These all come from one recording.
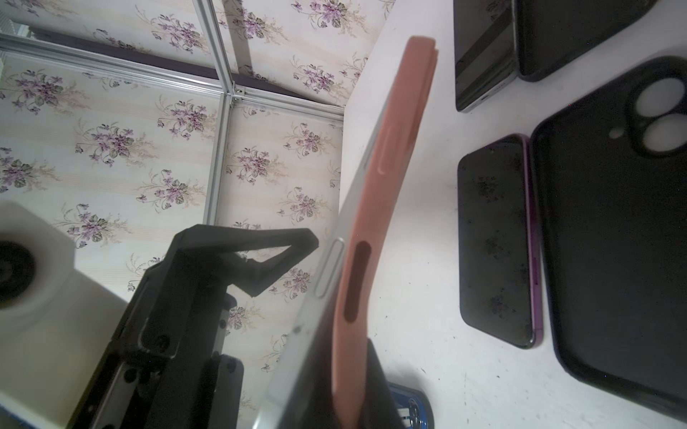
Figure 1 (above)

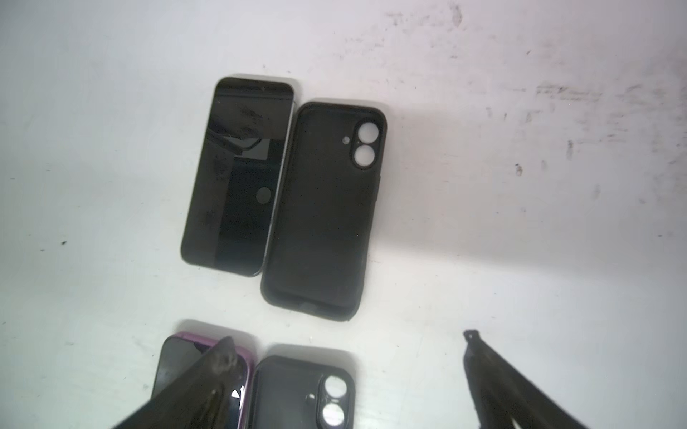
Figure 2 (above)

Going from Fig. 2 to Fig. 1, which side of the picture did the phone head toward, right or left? Right.
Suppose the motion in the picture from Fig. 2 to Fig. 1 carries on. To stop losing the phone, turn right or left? Right.
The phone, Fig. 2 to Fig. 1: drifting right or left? Right.
